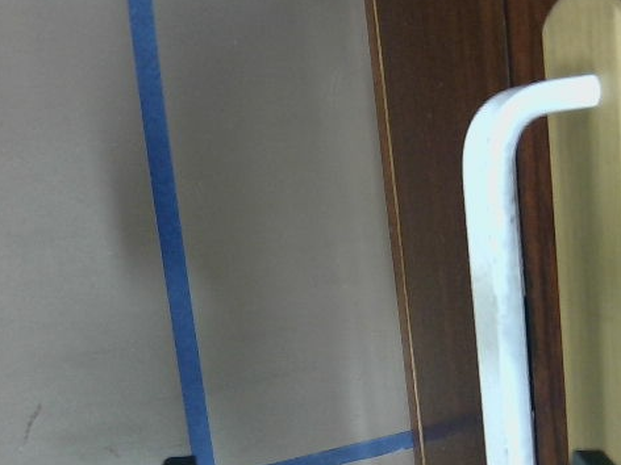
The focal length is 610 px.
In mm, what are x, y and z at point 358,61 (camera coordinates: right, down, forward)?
(23, -81, 289)

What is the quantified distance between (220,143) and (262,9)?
6.2cm

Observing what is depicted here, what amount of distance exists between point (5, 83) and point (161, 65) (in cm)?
6.2

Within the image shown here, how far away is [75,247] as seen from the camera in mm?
266

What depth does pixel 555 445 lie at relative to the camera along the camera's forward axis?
183mm

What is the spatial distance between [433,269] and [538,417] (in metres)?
0.087

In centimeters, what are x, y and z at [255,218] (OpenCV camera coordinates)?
(-2.5, -0.6, 28.4)

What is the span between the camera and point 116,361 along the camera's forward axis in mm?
275

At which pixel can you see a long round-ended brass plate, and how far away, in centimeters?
(592, 259), 15.4 centimeters

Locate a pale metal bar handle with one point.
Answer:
[492, 326]

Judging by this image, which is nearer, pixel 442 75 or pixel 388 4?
pixel 442 75

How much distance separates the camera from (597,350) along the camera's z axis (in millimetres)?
157

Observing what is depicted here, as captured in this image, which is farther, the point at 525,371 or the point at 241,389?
the point at 241,389

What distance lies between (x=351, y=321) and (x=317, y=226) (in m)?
0.051

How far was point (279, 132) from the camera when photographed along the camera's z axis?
0.927ft

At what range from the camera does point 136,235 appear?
272 millimetres

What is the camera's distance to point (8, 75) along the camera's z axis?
253 mm

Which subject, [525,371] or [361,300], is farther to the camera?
[361,300]

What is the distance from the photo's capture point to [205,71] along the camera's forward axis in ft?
0.891
